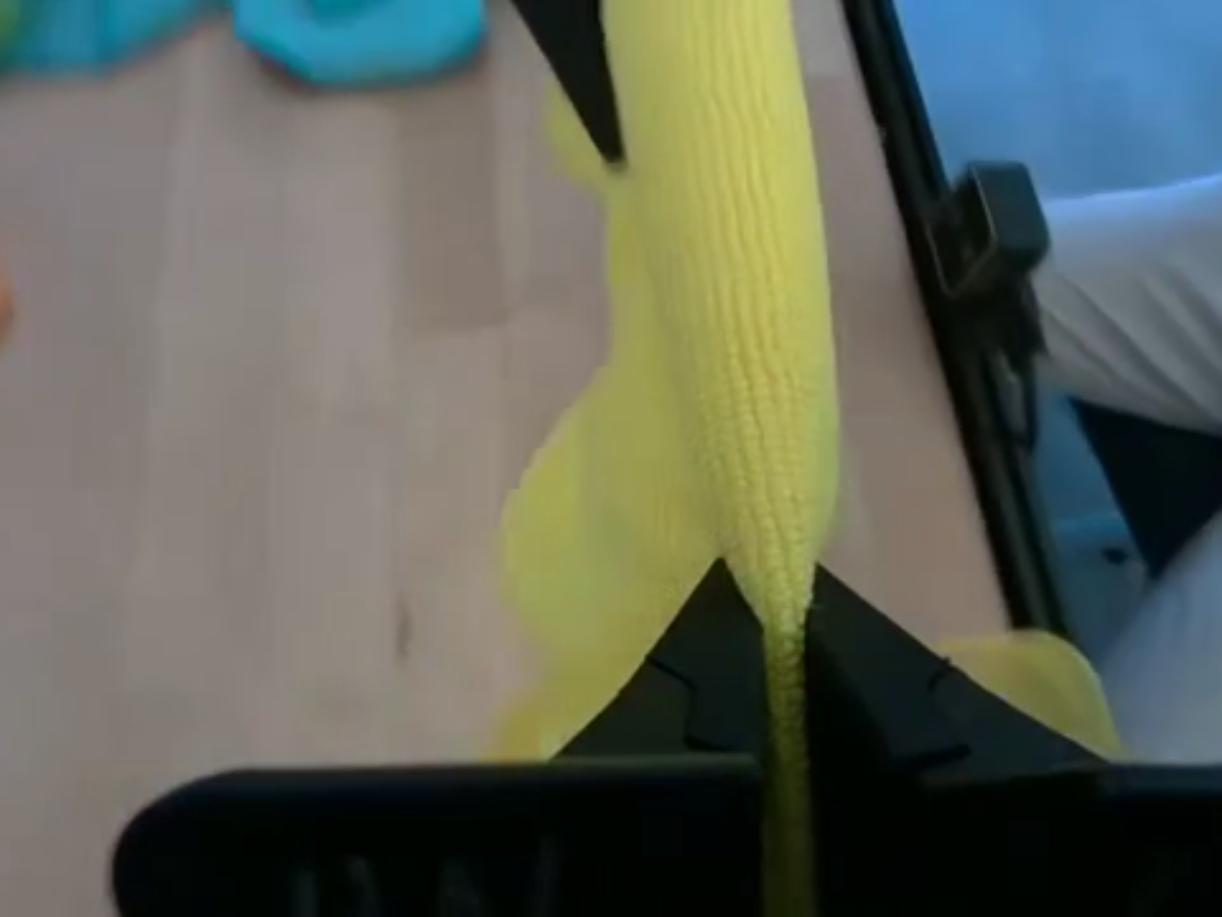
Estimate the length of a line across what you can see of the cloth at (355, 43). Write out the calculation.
Actual size ≈ 10.7 cm
Edge pixels: (245, 43), (482, 43)
Size in the image = 482 - 245 = 237 px
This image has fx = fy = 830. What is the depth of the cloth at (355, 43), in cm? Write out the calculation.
Distance from the camera = focal length * actual size / size in the image = 830 * 10.7 / 237 = 37.5 cm
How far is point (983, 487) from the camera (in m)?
0.352
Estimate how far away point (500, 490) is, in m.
0.324
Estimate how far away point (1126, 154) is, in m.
1.599
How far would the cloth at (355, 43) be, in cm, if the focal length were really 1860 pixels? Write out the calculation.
Distance from the camera = focal length * actual size / size in the image = 1860 * 10.7 / 237 = 84.0 cm
